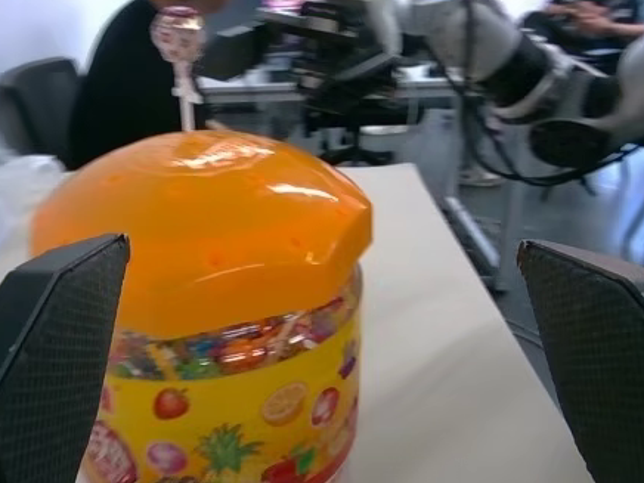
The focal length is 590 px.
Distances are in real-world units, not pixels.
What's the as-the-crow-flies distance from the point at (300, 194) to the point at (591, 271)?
0.131 metres
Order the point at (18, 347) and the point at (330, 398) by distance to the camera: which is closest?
the point at (18, 347)
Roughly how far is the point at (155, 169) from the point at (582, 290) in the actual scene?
0.161 metres
